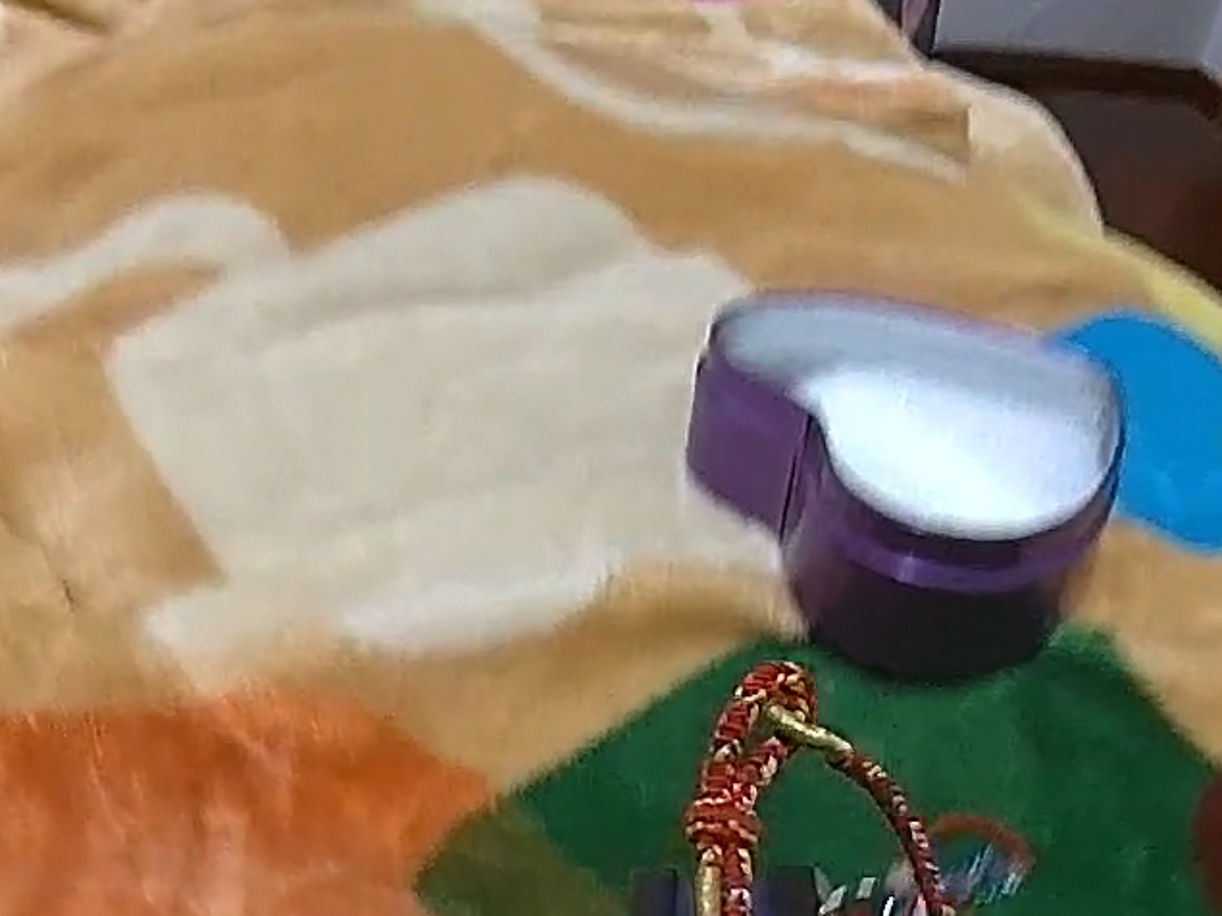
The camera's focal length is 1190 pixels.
Work out how far the patchwork blanket at x=89, y=224 is from the purple heart-shaped box at x=934, y=468. No need to be exact. Write numbers in words.
=> Twenty-three centimetres
Estimate the camera's range to the purple heart-shaped box at x=934, y=468. No need to be exact. Write numbers in words.
=> Twenty-three centimetres
How far away from the viewer does the patchwork blanket at x=89, y=224 sit? No need to be exact. Write numbers in words.
=> Twenty-eight centimetres
width of the purple heart-shaped box at x=934, y=468? No need to be exact. Write numbers in words.
=> Nine centimetres
